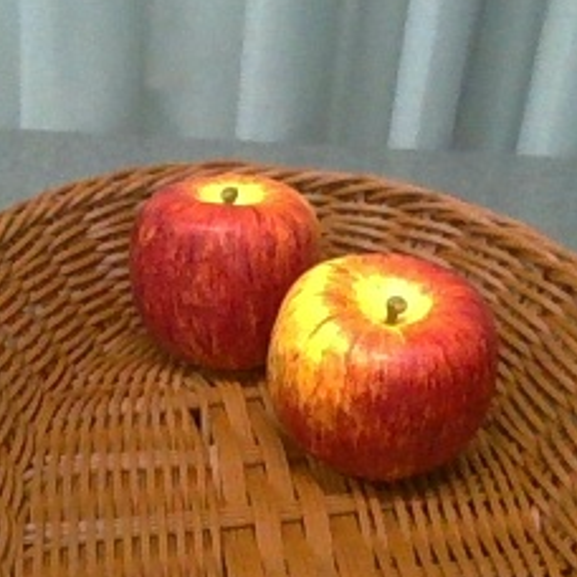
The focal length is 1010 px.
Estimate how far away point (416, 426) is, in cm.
29.4
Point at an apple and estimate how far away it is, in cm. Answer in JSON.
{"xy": [383, 353], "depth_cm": 29.2}
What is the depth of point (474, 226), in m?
0.382
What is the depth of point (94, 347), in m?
0.396
